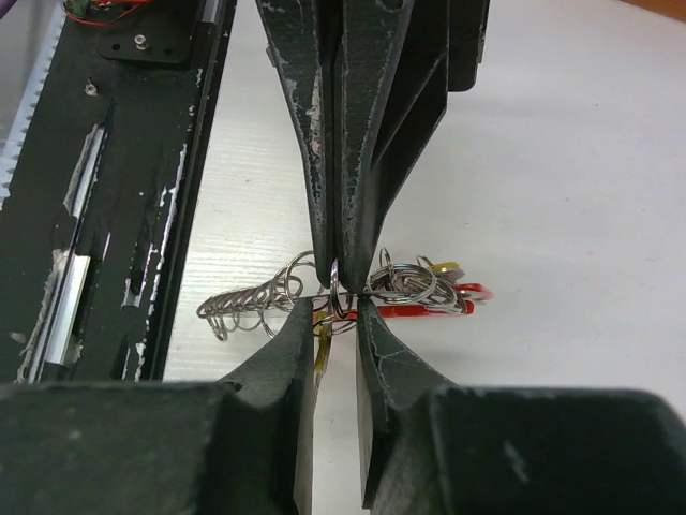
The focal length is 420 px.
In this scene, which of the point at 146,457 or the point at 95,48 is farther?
the point at 95,48

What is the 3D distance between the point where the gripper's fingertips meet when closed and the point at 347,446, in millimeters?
137

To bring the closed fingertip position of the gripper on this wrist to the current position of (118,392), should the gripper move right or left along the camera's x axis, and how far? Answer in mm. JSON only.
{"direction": "left", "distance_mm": 17}

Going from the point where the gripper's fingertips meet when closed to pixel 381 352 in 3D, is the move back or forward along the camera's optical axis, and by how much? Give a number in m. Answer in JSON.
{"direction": "back", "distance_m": 0.055}

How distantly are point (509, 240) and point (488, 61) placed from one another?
0.157m

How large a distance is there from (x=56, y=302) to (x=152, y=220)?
0.078 m

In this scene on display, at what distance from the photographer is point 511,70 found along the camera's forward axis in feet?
1.118

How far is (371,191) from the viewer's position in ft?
0.403

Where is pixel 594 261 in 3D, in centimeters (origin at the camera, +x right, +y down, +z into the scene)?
(17.7, 0.2, 29.2)

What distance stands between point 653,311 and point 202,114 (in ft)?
1.152

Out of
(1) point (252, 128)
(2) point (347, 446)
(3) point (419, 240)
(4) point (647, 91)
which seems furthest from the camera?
(4) point (647, 91)

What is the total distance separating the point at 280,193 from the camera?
0.298 meters

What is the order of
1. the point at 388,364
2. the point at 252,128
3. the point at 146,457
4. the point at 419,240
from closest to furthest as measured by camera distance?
1. the point at 146,457
2. the point at 388,364
3. the point at 419,240
4. the point at 252,128

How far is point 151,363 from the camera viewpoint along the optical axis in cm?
25.9

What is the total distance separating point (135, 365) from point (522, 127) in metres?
0.324

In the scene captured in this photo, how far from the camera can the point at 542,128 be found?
1.066 feet

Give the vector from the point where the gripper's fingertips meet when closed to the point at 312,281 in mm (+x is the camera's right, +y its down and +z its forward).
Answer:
(-18, -2, 129)

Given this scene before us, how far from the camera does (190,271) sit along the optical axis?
0.278 meters

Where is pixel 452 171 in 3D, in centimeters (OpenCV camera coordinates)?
(8.1, -6.5, 30.9)

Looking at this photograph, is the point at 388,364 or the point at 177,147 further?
the point at 177,147

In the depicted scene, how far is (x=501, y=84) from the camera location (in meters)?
0.336

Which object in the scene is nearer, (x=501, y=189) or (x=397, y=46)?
(x=397, y=46)

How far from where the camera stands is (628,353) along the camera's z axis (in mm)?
273

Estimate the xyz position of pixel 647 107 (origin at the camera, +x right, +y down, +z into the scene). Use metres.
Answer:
(0.247, -0.123, 0.336)

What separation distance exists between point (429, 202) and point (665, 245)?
0.569 feet

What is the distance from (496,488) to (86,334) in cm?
29.0

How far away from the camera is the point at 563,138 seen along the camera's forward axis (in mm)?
323
